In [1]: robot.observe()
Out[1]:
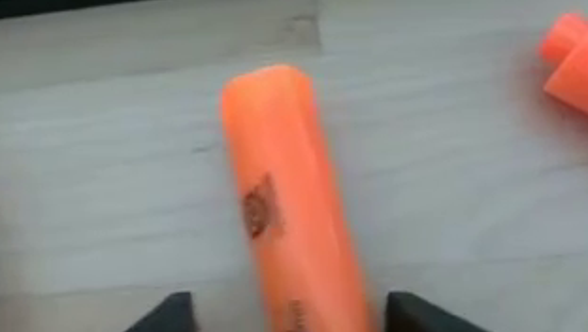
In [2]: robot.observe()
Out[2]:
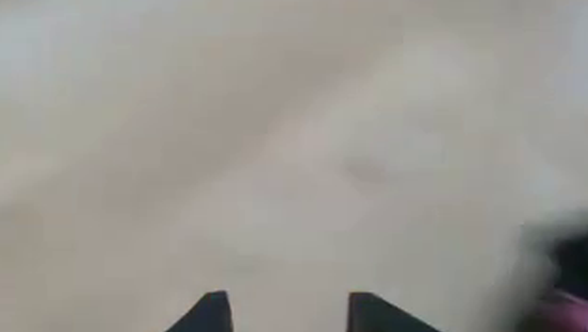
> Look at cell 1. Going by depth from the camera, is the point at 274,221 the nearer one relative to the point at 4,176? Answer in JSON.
{"estimate": true}
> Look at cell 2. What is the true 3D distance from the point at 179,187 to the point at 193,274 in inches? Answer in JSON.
{"estimate_in": 1.6}
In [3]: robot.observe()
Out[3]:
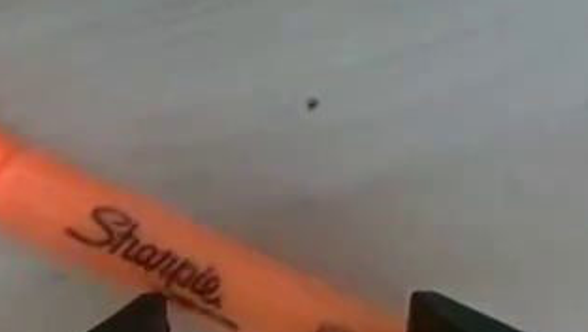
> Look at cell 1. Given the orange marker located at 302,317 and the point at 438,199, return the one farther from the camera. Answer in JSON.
{"estimate": "point at 438,199"}
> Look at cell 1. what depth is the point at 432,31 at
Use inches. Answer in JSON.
{"estimate_in": 5.4}
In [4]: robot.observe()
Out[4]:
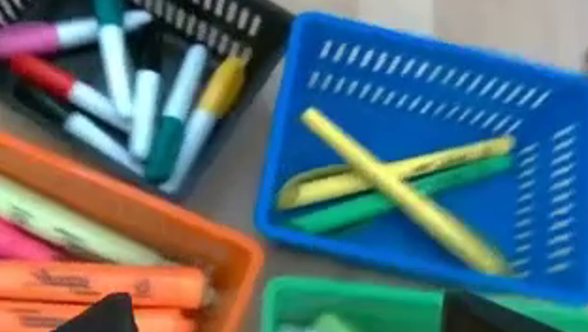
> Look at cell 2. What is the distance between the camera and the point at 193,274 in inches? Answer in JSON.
{"estimate_in": 9.2}
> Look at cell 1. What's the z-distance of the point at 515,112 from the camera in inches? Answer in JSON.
{"estimate_in": 5.1}
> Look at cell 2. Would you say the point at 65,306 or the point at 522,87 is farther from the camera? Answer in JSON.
{"estimate": "point at 522,87"}
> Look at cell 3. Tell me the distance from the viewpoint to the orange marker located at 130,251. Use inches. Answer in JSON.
{"estimate_in": 4.1}
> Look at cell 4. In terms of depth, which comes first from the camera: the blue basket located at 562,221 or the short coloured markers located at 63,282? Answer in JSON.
{"estimate": "short coloured markers"}
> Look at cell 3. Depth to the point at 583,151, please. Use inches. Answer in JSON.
{"estimate_in": 5.2}
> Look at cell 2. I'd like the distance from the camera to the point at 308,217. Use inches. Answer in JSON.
{"estimate_in": 10.4}
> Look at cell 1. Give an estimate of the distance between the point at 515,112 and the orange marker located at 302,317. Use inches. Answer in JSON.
{"estimate_in": 2.5}
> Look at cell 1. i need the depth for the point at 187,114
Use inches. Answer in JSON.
{"estimate_in": 5.2}
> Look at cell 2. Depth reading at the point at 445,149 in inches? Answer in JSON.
{"estimate_in": 12.2}
